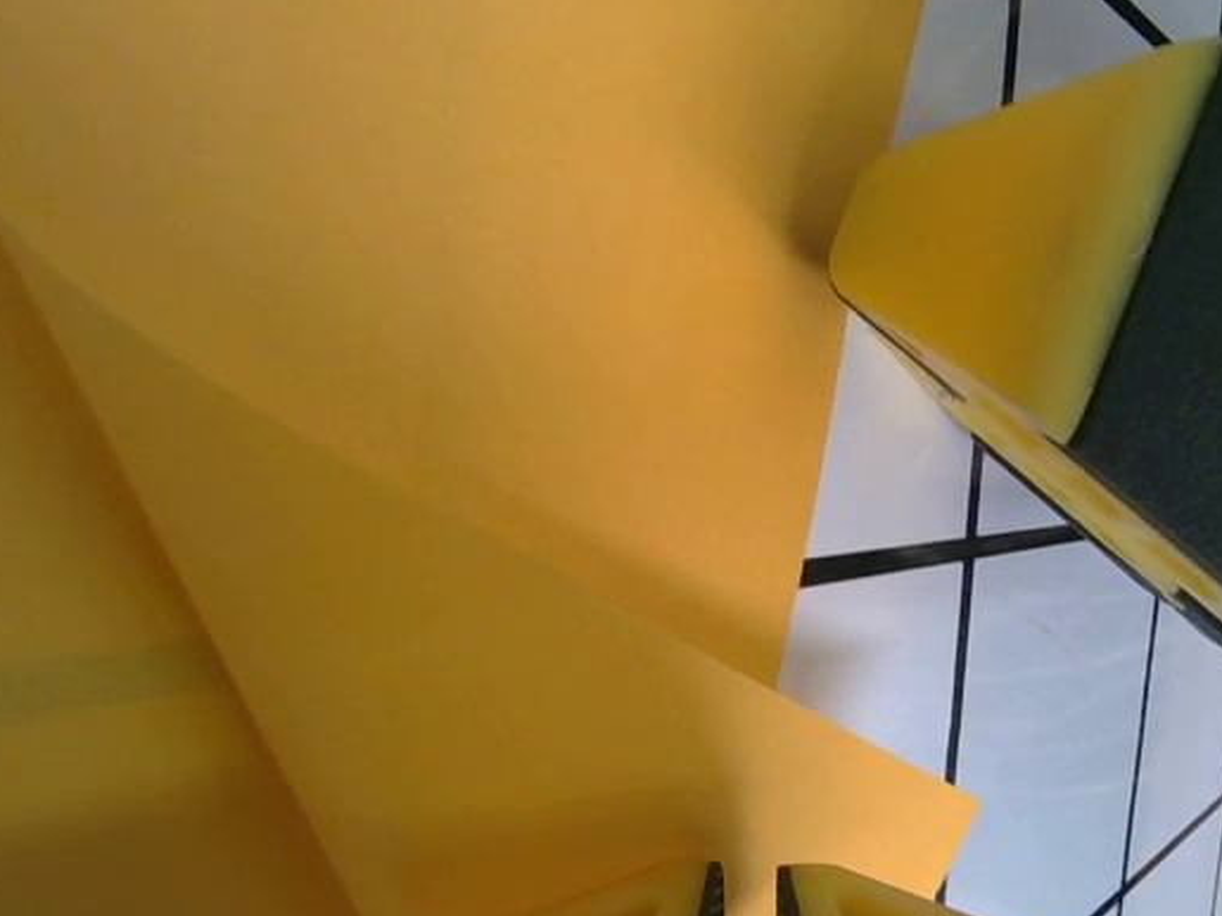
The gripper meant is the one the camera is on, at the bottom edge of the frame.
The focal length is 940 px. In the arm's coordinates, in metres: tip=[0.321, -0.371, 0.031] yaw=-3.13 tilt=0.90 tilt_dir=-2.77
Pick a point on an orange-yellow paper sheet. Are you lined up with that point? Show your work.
Orange-yellow paper sheet: pixel (492, 236)
Spot straight below the gripper: (654, 860)
Gap right in the picture: about -0.013 m
Gap up in the picture: about 0.064 m
Picture right, in the arm's axes = (cos(yaw), sin(yaw)) = (cos(-3.13), sin(-3.13)) = (-1.000, -0.012)
Picture up, in the arm's axes = (-sin(yaw), cos(yaw)) = (0.012, -1.000)
Move = gap right * picture right + gap up * picture up = -0.013 * (-1.000, -0.012) + 0.064 * (0.012, -1.000) = (0.014, -0.064) m
Goal = tip + move = (0.321, -0.371) + (0.014, -0.064) = (0.335, -0.435) m
Length of the move = sqrt(0.014^2 + (-0.064)^2) = 0.066 m
Lined up (within 0.02 m)? 0.066 >= 0.02, so no
